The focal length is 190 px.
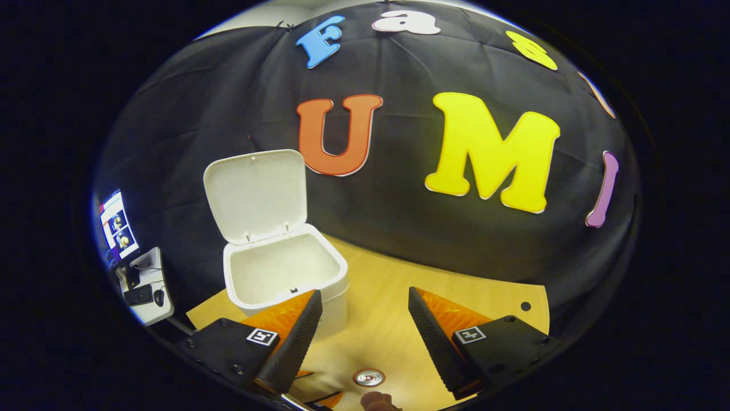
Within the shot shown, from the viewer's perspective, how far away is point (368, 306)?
1.541 ft

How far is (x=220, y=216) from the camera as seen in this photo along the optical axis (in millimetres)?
258

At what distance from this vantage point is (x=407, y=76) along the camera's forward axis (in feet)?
1.198

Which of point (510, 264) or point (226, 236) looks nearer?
point (226, 236)

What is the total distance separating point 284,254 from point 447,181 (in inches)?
17.19

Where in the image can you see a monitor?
(118,227)

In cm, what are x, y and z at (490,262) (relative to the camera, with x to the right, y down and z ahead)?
(40.6, 19.0, 48.2)

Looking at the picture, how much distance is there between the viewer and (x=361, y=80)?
429 millimetres

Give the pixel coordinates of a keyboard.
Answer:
[145, 288]

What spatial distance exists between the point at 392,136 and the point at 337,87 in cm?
28.9

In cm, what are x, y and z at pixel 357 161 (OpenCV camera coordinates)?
(-2.9, -17.2, 53.6)

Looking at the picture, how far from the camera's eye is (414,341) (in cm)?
35.2

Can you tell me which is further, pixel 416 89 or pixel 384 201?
pixel 384 201

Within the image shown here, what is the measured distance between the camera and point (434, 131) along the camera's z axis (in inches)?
15.55

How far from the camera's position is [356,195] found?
0.587 metres

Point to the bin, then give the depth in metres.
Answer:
[285, 274], 0.403 metres

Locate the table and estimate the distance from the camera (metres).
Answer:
[388, 319], 0.427 metres

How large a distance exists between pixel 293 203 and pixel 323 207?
1.117ft

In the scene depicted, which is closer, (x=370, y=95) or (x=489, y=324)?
(x=489, y=324)

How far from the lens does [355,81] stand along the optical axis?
1.438 ft

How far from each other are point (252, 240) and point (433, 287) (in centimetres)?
55.5
